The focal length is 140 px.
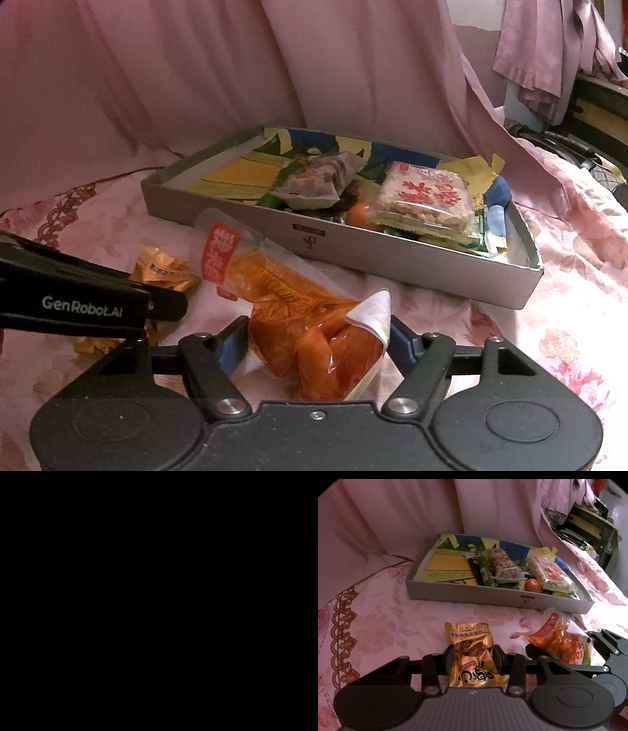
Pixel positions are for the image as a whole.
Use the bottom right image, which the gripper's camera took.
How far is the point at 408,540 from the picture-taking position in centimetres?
30.7

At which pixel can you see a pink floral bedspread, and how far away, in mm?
(395,618), 182 mm

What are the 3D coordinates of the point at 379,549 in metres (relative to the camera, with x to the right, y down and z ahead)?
(-0.236, -0.161, 0.277)

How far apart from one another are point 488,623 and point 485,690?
0.483 ft

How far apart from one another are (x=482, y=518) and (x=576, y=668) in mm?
403

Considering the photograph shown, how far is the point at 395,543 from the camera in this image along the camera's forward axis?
0.287 meters

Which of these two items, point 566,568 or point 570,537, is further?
point 570,537

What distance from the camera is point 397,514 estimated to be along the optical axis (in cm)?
24.0

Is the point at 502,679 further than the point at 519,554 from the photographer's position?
No

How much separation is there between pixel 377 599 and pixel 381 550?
176 mm

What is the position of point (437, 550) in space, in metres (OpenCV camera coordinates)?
(-0.096, -0.169, 0.346)

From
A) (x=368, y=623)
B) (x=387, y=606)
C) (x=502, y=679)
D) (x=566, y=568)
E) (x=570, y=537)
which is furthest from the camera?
(x=570, y=537)

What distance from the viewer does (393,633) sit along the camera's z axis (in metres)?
0.168

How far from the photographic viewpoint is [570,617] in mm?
238

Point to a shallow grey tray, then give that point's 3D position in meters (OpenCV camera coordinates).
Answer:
(492,597), at (0.028, -0.025, 0.213)

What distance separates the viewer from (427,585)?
0.198 m

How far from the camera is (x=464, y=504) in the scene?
0.285 m

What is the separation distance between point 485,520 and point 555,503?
49.3 centimetres

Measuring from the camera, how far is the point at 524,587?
0.833 feet

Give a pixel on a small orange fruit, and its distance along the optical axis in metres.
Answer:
[532,585], 0.240 metres

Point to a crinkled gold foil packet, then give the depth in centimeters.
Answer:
(473, 653), 13.9 centimeters
